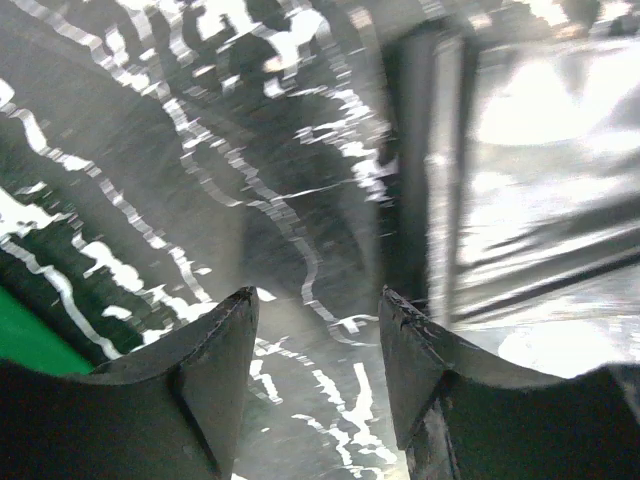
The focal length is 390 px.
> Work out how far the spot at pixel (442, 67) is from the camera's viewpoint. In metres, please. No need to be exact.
0.14 metres from the camera.
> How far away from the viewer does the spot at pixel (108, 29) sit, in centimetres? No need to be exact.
I'd estimate 14 centimetres.
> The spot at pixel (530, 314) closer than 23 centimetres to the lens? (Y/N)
Y
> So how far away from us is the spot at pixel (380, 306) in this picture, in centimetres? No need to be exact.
16 centimetres, roughly.
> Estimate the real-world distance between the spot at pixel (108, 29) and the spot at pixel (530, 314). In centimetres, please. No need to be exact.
Around 21 centimetres, point to point.
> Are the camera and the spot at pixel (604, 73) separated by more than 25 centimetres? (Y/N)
N
